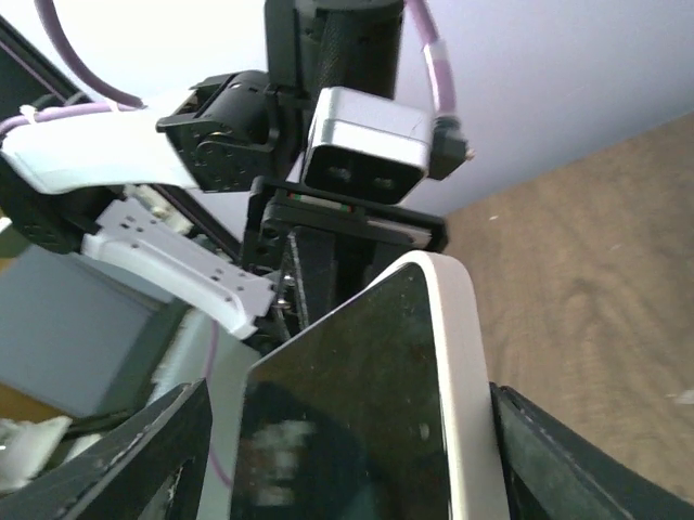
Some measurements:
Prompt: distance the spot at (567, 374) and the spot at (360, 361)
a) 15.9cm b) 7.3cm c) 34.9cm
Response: c) 34.9cm

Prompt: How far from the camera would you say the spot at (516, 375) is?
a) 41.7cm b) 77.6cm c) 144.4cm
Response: a) 41.7cm

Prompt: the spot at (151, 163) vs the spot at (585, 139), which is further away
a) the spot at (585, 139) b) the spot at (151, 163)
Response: a) the spot at (585, 139)

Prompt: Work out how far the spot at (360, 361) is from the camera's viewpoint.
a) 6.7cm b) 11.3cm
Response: b) 11.3cm

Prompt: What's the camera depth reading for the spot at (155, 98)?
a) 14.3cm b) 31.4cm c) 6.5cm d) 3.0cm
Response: b) 31.4cm

